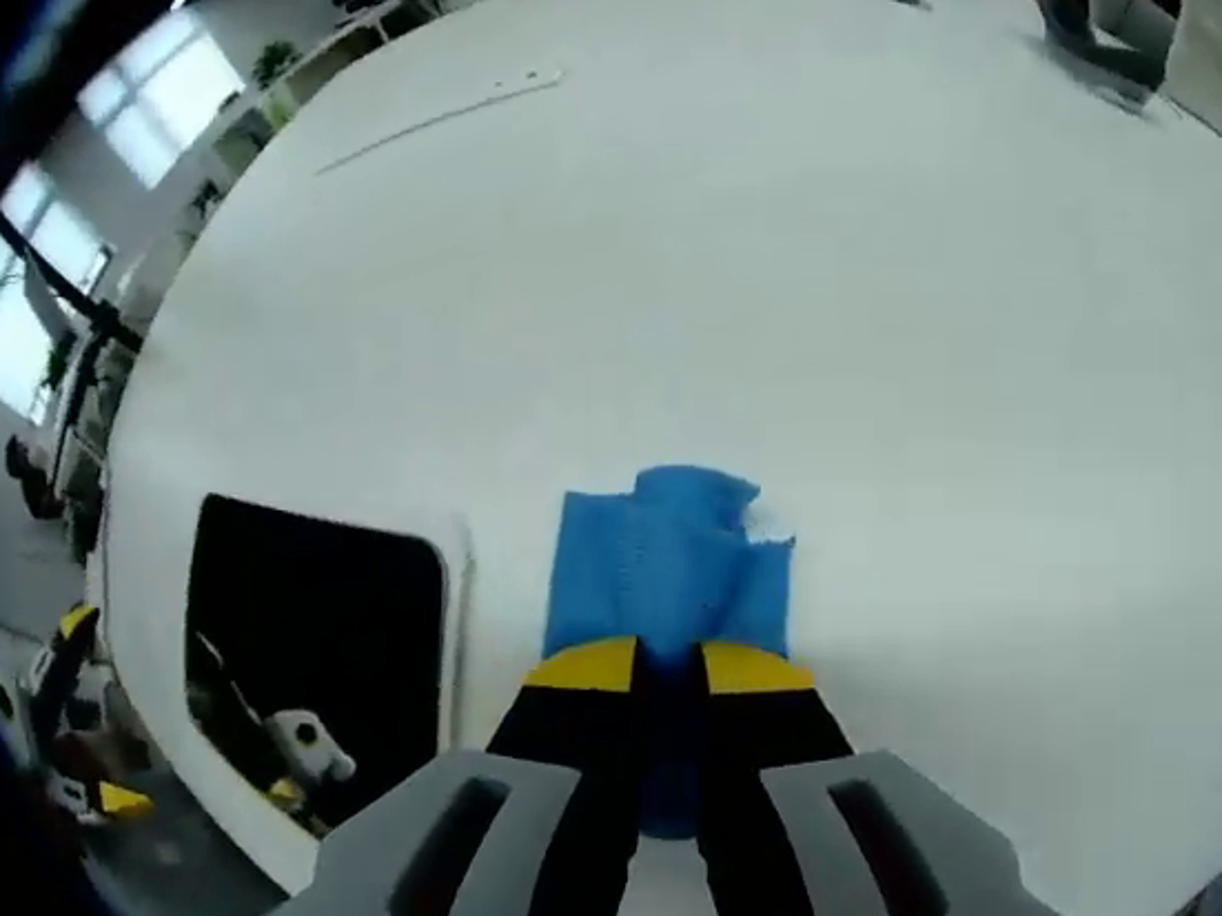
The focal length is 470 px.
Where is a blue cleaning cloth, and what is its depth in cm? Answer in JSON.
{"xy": [659, 566], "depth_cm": 11.1}
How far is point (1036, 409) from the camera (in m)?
0.132
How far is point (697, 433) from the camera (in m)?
0.157
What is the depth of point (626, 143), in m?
0.230
